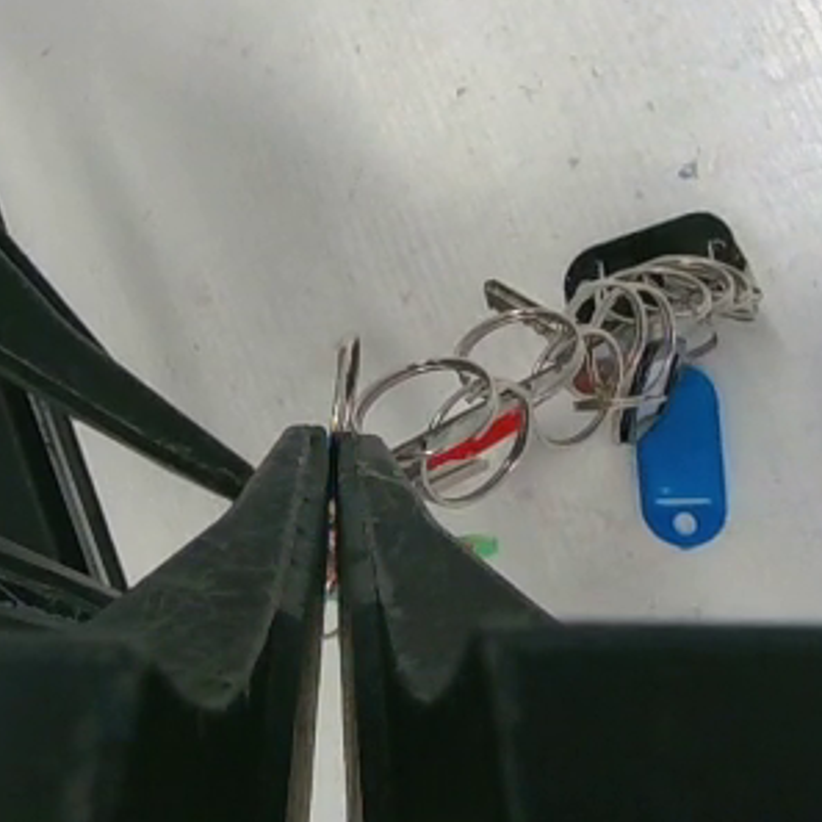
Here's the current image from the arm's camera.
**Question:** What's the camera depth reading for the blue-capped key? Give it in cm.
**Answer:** ~28.4 centimeters.

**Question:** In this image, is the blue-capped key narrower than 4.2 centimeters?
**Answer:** Yes.

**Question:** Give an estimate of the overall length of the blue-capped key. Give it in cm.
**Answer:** ~4.2 centimeters.

